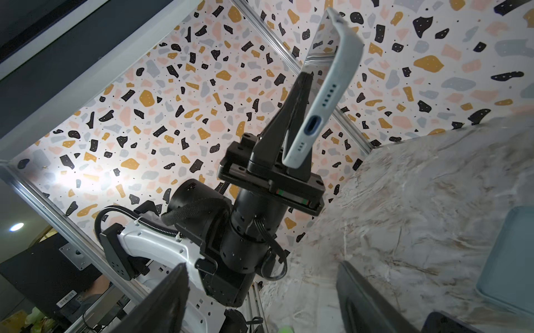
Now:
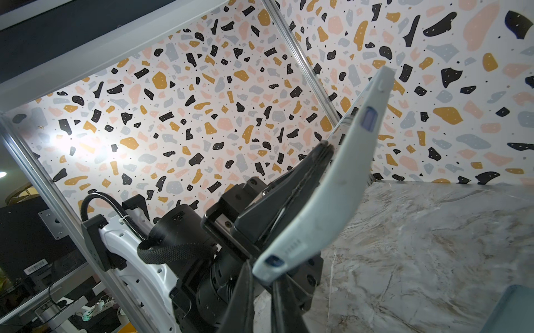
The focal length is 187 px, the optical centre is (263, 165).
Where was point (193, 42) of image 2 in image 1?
[171, 54]
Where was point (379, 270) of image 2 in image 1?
[388, 229]
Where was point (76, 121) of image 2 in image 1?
[76, 155]
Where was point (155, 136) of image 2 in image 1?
[153, 152]
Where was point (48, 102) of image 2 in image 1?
[47, 143]
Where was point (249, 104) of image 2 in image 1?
[236, 102]
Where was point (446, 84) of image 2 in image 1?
[420, 33]
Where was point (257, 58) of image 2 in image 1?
[236, 55]
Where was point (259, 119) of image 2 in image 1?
[248, 114]
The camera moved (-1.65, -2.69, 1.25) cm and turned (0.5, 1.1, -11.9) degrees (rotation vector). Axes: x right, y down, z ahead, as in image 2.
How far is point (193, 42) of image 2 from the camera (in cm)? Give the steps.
In image 1: (171, 54)
Lens distortion: small, but non-square pixels can throw off triangulation
Estimated depth: about 76.4 cm
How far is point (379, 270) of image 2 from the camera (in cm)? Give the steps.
In image 1: (388, 229)
Lens distortion: small, but non-square pixels can throw off triangulation
Estimated depth: about 43.3 cm
